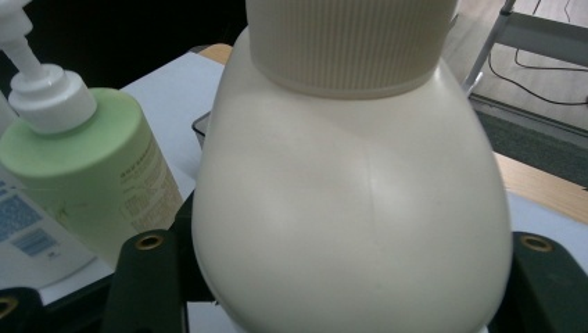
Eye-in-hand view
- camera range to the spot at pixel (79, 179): 165 millimetres
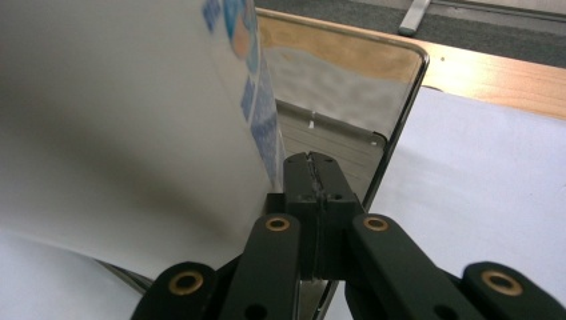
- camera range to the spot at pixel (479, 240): 166 millimetres
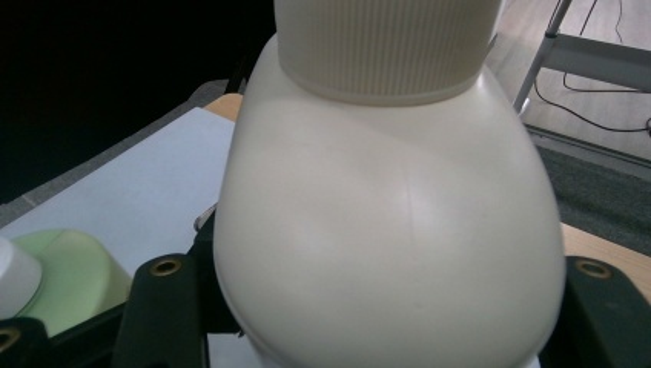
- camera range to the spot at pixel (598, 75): 1328 millimetres
